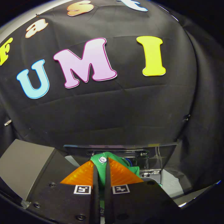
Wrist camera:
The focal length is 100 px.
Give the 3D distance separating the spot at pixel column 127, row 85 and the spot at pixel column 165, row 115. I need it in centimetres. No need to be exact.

41 centimetres

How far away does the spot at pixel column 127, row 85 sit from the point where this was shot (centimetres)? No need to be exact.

62 centimetres

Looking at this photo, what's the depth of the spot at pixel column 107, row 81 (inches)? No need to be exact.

24 inches

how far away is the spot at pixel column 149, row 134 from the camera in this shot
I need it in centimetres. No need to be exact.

86 centimetres

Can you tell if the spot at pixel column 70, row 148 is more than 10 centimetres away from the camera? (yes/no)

yes

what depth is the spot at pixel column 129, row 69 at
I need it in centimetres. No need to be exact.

56 centimetres

